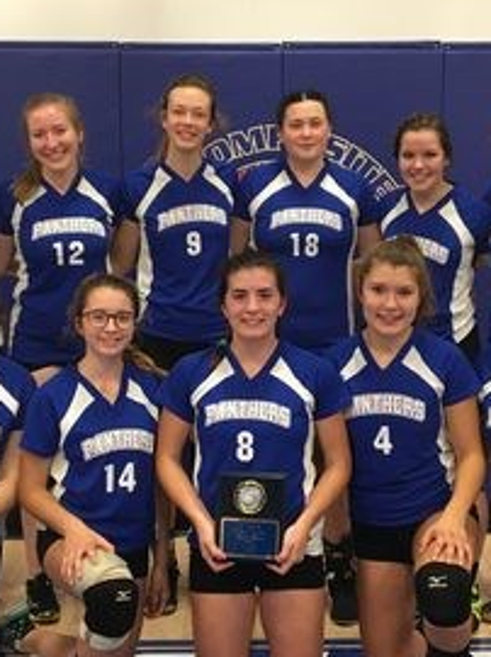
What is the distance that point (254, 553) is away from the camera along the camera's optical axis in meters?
3.27

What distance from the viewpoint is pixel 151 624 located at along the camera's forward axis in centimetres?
426

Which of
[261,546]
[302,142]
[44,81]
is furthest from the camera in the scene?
[44,81]

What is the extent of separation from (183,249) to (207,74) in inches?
41.8

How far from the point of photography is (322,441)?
3.41 metres

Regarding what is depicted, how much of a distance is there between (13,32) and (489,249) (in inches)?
89.7

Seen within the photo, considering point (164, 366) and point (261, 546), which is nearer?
point (261, 546)

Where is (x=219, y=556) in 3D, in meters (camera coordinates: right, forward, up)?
(-0.07, 3.31, -0.64)

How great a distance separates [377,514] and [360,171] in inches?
79.5

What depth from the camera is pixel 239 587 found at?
11.2 feet

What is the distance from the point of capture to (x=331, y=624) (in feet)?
13.9

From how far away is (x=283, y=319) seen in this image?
420 centimetres

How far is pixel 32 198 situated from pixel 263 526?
5.16ft

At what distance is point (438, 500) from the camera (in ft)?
11.4

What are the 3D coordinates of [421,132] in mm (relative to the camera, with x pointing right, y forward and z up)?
(599, 4037, 664)

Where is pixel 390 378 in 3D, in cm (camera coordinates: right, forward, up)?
(42, 346, -15)

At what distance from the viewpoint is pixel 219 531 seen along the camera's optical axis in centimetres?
330

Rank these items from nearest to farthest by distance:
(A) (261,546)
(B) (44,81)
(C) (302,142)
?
(A) (261,546), (C) (302,142), (B) (44,81)

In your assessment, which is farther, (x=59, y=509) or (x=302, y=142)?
(x=302, y=142)

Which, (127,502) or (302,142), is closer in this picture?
(127,502)

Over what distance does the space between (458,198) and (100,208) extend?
4.16ft

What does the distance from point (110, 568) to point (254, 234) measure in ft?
4.94

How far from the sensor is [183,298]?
4304mm
